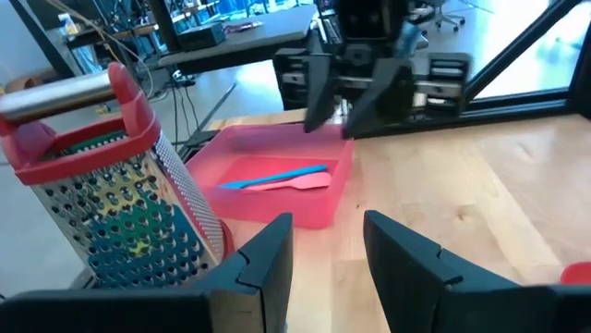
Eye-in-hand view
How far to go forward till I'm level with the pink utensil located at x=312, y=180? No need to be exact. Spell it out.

thirty-six centimetres

